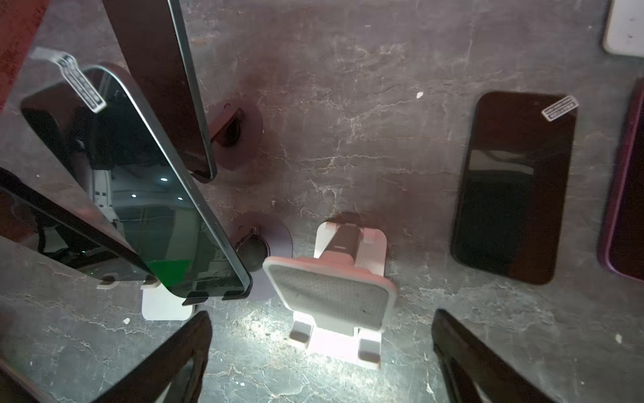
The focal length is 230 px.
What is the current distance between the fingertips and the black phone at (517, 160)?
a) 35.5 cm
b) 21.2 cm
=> b
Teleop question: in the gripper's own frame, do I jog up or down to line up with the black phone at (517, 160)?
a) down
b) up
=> b
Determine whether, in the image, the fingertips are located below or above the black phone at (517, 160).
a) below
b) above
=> a
